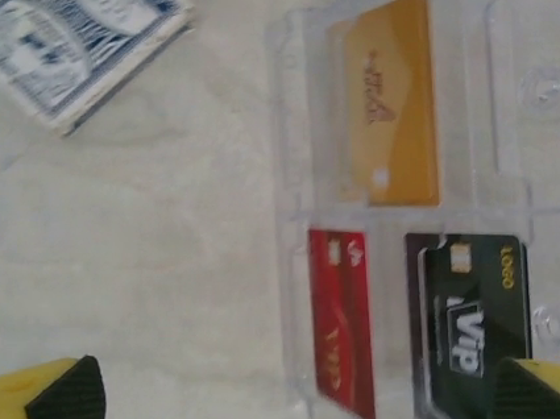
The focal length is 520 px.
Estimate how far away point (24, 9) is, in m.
0.231
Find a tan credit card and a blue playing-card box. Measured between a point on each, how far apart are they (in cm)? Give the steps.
Tan credit card: at (385, 48), depth: about 22.4 cm
Blue playing-card box: at (59, 34), depth: about 23.4 cm
Difference in the image plane: about 14.7 cm
Depth difference = 23.4 - 22.4 = 1.0 cm
Total distance = sqrt(difference in the image plane^2 + depth difference^2) = sqrt(14.7^2 + 1.0^2) = 14.7 cm
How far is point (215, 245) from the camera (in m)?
0.265
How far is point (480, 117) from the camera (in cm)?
29.5
